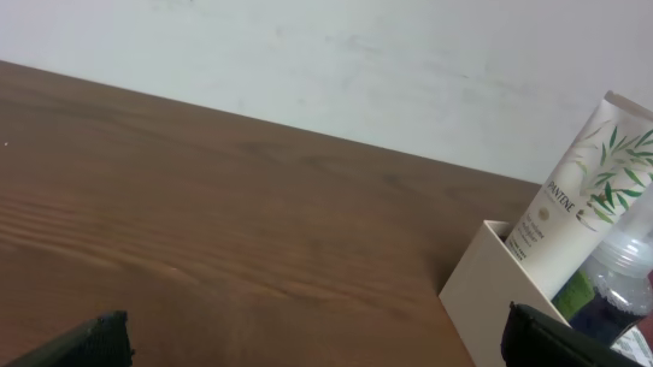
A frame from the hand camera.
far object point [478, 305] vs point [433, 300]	point [433, 300]
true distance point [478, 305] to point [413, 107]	0.361 m
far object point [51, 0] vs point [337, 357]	point [51, 0]
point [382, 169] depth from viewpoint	0.570 m
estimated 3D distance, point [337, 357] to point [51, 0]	0.578 m
